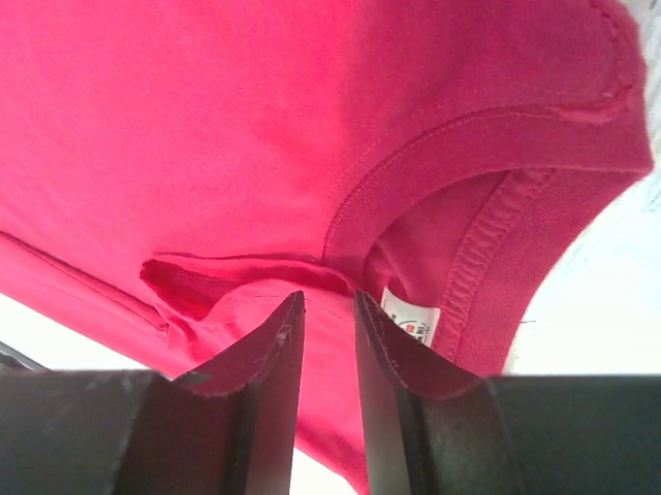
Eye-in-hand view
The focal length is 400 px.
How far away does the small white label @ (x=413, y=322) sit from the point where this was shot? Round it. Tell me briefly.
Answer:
That's 16 centimetres.
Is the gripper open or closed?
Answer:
Partly open, with a narrow gap.
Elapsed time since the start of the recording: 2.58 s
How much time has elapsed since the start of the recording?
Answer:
2.58 s
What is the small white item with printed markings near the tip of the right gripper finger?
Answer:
It appears to be a label attached to the fabric.
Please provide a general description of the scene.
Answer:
A reddish-pink fabric item with stitched seams lies loosely folded on a white surface. A small white label with printed markings is visible on it, and a dark two-fingered gripper reaches in from the bottom of the view.
